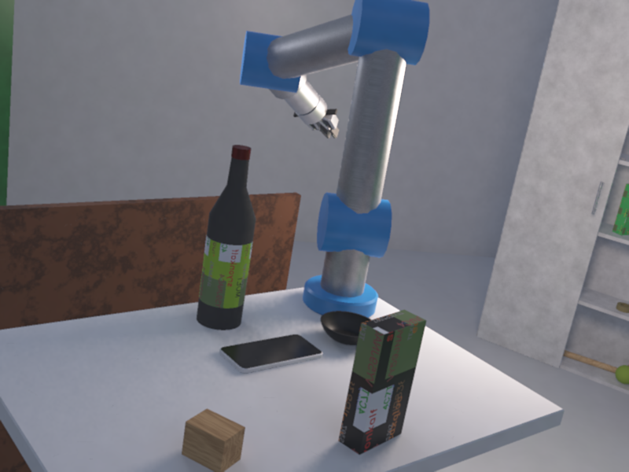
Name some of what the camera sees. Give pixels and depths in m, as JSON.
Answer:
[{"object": "phone", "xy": [270, 353], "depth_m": 1.222}, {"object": "bowl", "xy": [343, 326], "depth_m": 1.364}]

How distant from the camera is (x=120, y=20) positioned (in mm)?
3455

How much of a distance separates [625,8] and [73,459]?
244.3 centimetres

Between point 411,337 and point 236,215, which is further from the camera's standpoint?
point 236,215

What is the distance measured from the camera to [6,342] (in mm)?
1140

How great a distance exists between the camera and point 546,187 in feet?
9.604

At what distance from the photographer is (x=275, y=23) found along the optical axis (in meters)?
3.596

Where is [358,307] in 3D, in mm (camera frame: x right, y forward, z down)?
(78, 1402, 127)

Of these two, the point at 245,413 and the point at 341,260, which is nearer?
the point at 245,413

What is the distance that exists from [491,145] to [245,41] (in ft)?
8.876

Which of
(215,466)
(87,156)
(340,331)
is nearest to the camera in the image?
(215,466)

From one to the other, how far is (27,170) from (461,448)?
3.000m

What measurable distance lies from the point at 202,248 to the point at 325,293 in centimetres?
32.6

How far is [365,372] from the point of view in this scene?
98.6 centimetres

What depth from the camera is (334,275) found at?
1.414m

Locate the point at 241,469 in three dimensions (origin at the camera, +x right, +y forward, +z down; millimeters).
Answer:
(-88, 943, 281)

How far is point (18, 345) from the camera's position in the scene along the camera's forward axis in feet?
3.731

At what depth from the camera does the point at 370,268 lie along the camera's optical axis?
3.767 m
